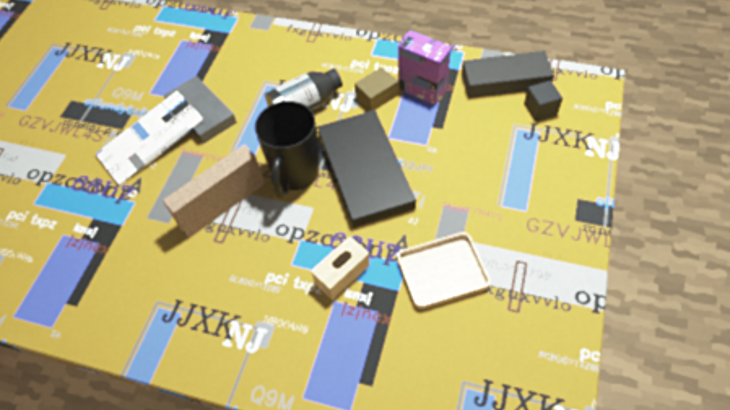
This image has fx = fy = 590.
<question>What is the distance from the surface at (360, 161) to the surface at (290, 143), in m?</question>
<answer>0.10 m</answer>
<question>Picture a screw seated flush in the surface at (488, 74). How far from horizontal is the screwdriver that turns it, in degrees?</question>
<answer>89 degrees</answer>
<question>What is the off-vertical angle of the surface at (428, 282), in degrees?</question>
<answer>90 degrees</answer>
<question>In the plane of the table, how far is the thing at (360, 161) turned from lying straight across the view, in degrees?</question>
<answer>72 degrees</answer>
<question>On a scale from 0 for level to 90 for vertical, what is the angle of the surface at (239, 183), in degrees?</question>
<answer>90 degrees</answer>
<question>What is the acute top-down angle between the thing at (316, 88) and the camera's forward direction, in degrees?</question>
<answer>62 degrees</answer>
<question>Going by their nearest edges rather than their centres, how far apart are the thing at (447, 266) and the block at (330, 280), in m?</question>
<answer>0.03 m</answer>
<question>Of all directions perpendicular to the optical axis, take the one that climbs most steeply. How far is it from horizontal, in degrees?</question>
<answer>33 degrees</answer>
